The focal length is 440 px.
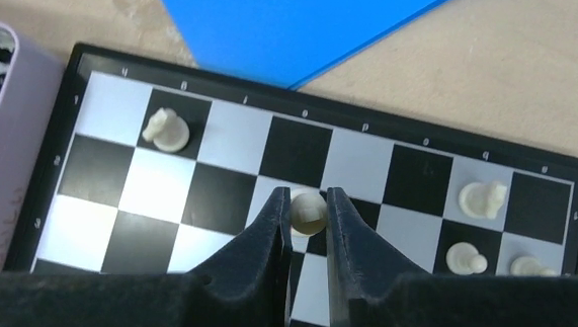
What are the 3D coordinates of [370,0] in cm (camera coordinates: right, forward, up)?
(4.6, 24.0, 9.1)

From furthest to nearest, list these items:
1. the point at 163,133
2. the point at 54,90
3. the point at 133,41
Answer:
the point at 133,41 → the point at 54,90 → the point at 163,133

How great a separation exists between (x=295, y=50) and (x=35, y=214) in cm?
15.5

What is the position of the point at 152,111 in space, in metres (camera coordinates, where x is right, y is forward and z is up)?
(-0.069, 0.226, 0.026)

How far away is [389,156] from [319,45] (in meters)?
0.073

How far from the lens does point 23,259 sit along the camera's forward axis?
22.0cm

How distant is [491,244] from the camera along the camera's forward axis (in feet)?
0.705

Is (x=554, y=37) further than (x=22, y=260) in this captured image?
Yes

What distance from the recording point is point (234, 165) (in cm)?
22.2

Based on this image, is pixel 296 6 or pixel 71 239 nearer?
pixel 71 239

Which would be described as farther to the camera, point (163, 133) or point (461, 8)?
point (461, 8)

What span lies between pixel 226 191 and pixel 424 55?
0.437 feet

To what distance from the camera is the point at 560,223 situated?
0.215 metres

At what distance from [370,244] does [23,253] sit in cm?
19.4

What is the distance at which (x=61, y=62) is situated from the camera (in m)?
0.229

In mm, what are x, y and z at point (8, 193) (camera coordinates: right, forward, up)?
(-131, 212, -14)

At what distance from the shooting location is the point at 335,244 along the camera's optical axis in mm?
96

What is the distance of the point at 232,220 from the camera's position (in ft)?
0.718

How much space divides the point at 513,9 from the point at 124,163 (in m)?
0.232

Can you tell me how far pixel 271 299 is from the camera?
0.069m

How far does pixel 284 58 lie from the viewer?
241 millimetres

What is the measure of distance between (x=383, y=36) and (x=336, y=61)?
3.1cm

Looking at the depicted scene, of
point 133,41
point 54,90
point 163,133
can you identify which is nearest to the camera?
point 163,133
